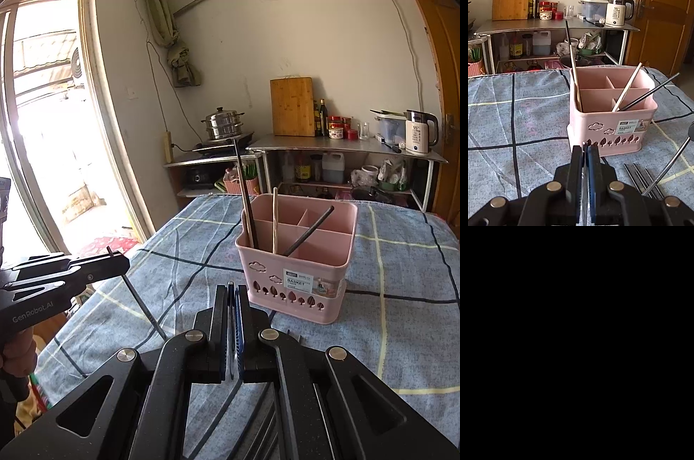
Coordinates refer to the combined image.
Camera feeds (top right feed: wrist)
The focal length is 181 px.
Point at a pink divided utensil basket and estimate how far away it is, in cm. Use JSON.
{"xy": [610, 124], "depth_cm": 29.7}
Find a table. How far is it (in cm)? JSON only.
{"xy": [483, 136], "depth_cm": 33.8}
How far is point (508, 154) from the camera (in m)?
0.313
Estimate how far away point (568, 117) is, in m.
0.419
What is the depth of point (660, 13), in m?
1.385
